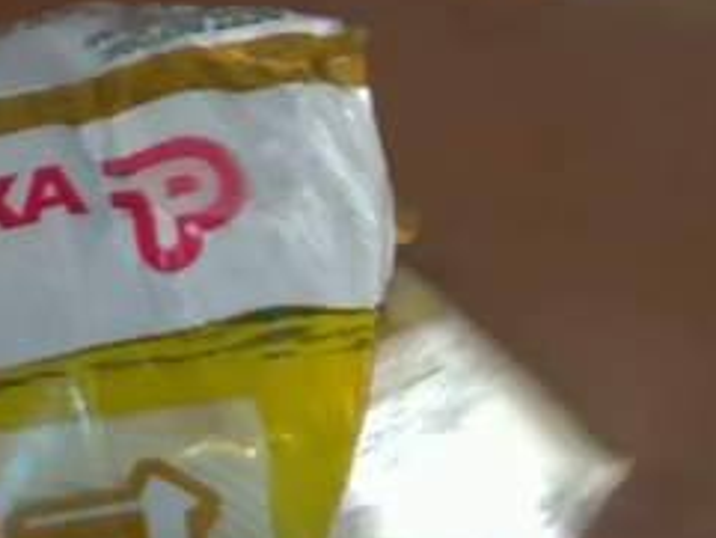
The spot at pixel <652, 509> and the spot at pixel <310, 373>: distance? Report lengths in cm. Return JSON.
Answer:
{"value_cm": 44.4}
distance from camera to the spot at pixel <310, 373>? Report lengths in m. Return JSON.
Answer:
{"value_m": 0.072}
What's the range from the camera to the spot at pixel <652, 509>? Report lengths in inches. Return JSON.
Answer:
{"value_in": 19.0}
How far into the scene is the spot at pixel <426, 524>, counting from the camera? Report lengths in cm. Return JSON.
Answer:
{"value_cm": 38.6}
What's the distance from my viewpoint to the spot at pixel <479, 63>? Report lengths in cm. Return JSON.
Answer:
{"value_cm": 44.8}
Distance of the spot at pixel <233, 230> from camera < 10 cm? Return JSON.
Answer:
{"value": true}
